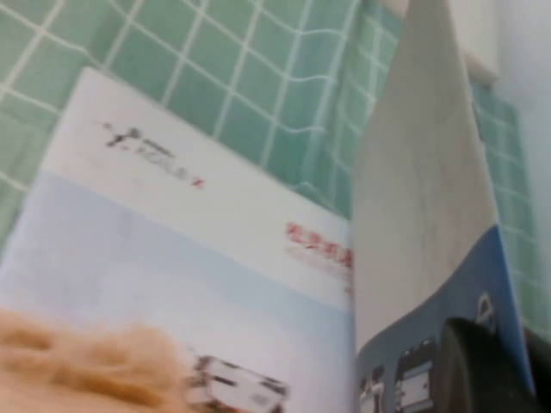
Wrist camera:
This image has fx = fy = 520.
the depth at point (21,36) in cm?
Answer:
27.0 centimeters.
Can you tell if point (273,131) is closer to the camera than point (271,365)?
Answer:
No.
How far does the camera sit from point (333,388) in cm?
Answer:
28.5 centimeters.
How far off is point (21,36) from point (271,365) in cm?
Answer:
21.3 centimeters.
depth of point (27,66)
(in cm)
Answer:
26.6 centimeters.
Tell me the distance between the camera and point (313,89). (in cm)
Answer:
40.2 centimeters.
Camera distance of point (486,344) in cm?
Answer:
9.9 centimeters.
